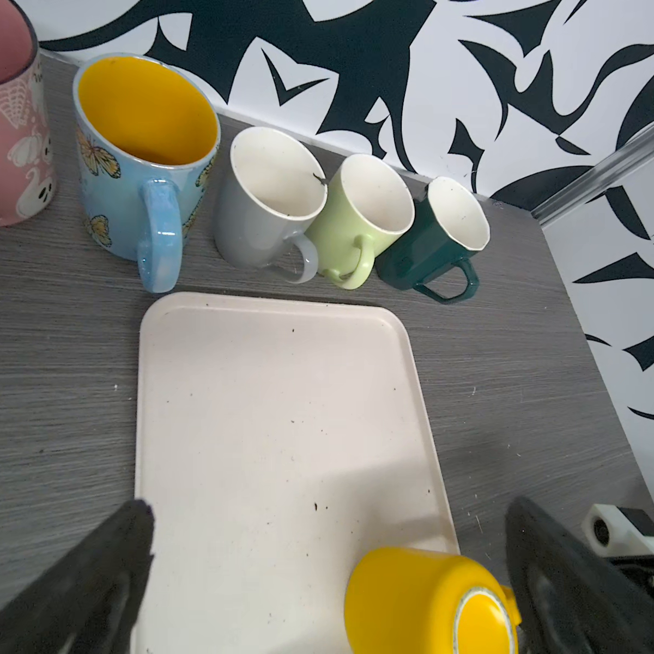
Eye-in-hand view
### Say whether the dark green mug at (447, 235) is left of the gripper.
No.

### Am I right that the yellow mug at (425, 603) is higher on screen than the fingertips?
No.

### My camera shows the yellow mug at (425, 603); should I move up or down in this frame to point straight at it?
down

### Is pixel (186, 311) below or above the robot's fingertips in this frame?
Above.

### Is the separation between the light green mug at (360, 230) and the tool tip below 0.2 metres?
No.

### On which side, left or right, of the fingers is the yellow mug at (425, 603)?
right

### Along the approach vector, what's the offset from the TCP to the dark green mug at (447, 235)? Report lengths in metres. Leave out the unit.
0.280

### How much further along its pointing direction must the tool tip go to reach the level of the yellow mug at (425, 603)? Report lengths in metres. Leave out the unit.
0.064

